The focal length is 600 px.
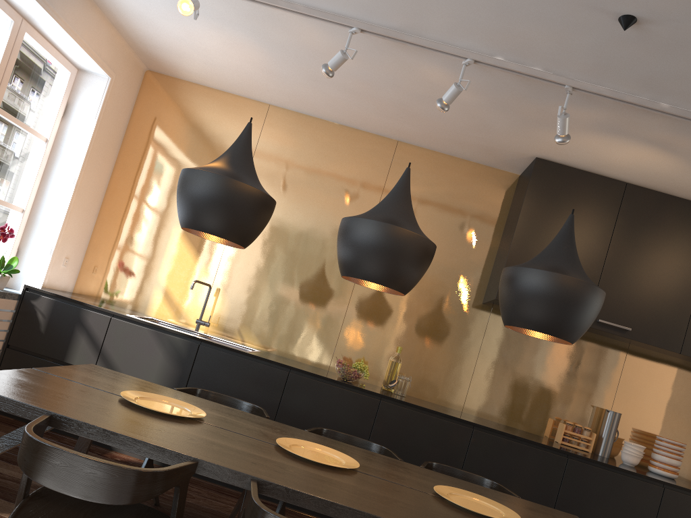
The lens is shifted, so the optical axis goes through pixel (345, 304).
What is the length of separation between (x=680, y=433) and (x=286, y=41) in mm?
3961

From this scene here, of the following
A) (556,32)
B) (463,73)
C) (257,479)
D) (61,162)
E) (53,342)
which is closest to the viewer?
(257,479)

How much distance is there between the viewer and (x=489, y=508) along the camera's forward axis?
2.44 metres

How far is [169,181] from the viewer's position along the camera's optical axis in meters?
4.78

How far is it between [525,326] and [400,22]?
1734 mm

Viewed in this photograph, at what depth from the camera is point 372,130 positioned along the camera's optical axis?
4.68 m

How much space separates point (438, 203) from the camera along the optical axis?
15.4 ft

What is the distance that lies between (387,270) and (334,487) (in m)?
0.83

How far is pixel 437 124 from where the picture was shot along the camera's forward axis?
13.7 feet

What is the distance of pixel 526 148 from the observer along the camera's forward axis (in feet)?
13.6

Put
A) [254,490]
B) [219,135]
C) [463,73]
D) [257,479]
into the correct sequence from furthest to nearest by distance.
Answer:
1. [219,135]
2. [463,73]
3. [257,479]
4. [254,490]

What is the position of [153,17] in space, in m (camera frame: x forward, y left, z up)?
(3.85, 1.24, 1.85)

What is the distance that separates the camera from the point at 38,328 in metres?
4.02

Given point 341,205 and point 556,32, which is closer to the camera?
point 556,32

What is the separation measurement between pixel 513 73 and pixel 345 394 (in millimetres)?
2152

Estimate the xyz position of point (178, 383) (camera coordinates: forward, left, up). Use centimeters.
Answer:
(396, 111, -53)

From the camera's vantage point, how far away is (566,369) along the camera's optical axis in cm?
456

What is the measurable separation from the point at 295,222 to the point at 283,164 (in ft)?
1.59

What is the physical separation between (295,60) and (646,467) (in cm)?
386

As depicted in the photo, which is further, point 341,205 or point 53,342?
point 341,205

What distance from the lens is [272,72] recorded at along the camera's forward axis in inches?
163

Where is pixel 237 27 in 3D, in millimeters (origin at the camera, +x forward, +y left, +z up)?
(3638, 656, 1683)

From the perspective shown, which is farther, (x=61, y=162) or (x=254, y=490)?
(x=61, y=162)
